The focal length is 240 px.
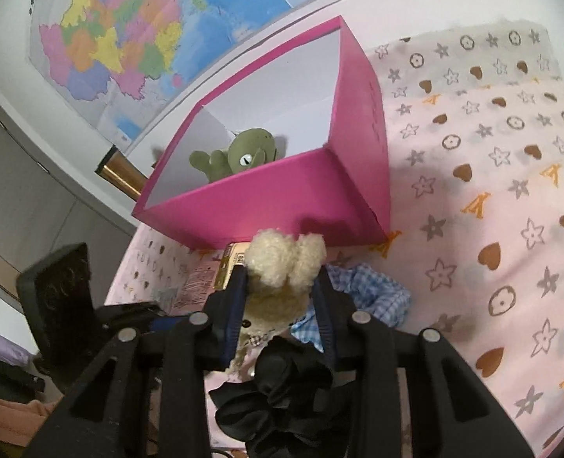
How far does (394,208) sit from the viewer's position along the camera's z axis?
17.9cm

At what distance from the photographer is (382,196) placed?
164 millimetres

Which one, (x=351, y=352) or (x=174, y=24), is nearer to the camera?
(x=351, y=352)

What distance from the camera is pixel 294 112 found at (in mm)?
341

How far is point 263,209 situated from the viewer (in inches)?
6.51

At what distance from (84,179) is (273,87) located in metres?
1.437

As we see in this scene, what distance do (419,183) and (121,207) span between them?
1.585 meters

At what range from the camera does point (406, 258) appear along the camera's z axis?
6.03 inches

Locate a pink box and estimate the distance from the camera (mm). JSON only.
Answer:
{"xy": [272, 206], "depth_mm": 158}

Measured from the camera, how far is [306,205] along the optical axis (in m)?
0.148

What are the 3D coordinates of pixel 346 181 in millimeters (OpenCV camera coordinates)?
(33, -24, 118)

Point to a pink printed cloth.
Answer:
(503, 210)

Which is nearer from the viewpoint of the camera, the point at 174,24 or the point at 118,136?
the point at 174,24

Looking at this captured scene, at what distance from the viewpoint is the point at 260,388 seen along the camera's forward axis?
13.5 centimetres

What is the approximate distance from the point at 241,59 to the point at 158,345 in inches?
15.58

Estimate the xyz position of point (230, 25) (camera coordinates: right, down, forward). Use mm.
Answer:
(-76, -299, 255)

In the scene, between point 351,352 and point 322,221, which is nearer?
point 351,352

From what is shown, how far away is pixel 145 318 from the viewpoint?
7.29 inches

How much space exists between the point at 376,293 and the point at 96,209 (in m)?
1.600
